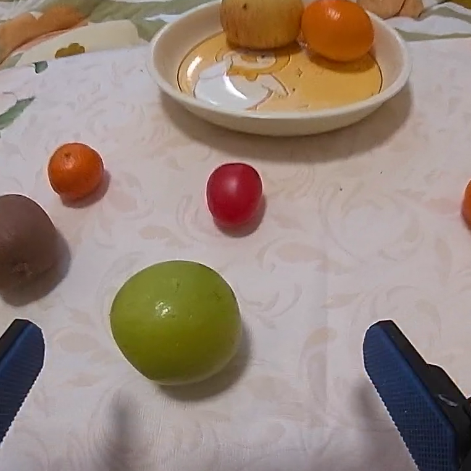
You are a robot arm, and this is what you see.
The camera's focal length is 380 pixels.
Q: How wide should I open the fingers to get around the large green apple at (175, 320), in inches?
A: about 1.9 inches
Q: How much is the distance from the large green apple at (175, 320) to the small orange at (336, 28), in inches?
A: about 9.4 inches
